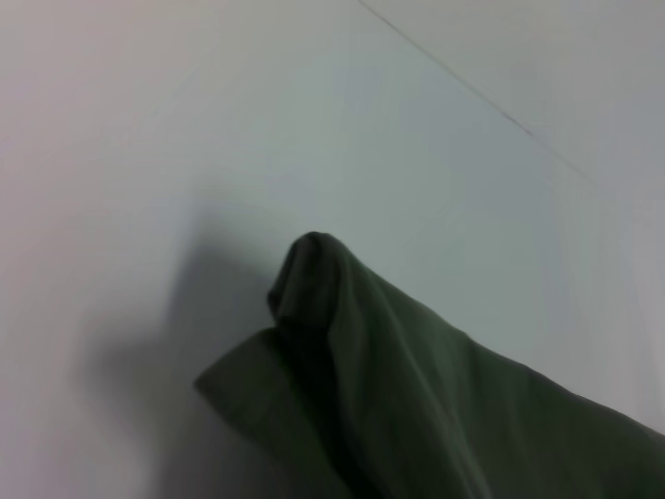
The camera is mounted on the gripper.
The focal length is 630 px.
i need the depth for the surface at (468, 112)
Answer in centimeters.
~44.9 centimeters.
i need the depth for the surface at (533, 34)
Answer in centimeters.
~58.3 centimeters.
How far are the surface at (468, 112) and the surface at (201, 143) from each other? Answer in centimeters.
~24.2 centimeters.
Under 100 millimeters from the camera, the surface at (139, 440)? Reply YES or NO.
NO.
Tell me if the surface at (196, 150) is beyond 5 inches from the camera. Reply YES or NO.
YES.
